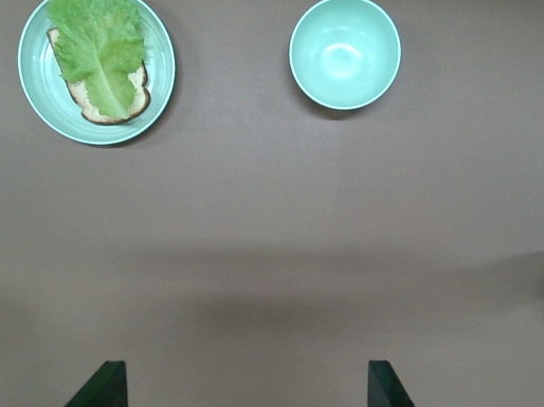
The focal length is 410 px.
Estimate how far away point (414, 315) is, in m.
0.589
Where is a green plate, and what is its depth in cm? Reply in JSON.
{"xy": [46, 91], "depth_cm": 53.3}
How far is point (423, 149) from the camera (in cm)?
56.1
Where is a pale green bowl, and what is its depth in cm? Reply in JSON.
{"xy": [345, 43], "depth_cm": 52.8}
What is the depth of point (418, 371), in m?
0.600
